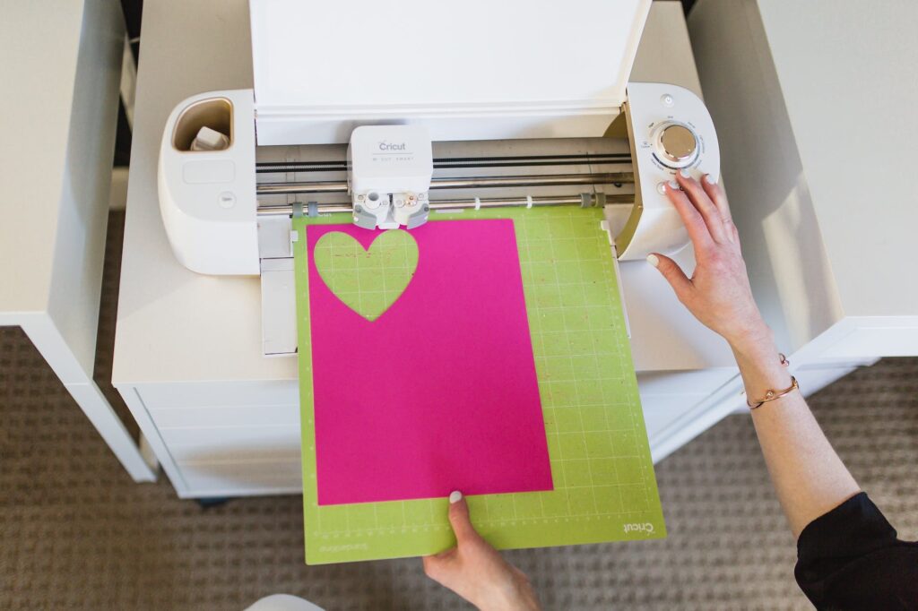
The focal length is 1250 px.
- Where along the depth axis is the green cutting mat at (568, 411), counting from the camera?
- 1.23m
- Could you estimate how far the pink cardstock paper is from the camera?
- 1.23m
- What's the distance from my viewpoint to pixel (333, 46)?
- 1.19m
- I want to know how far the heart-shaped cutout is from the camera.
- 1.25m
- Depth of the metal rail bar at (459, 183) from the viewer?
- 1.29m
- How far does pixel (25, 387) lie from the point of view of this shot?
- 1.67m
